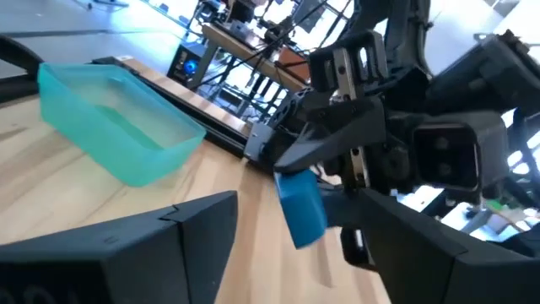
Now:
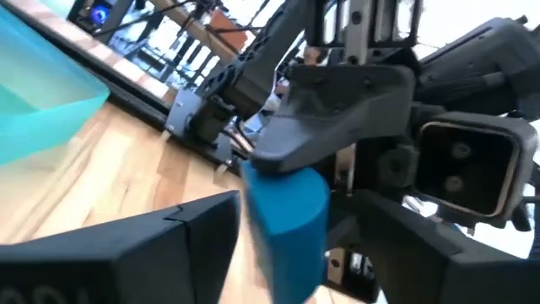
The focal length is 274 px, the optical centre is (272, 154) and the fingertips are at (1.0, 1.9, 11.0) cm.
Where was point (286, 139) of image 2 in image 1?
[295, 155]
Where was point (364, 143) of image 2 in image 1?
[370, 149]
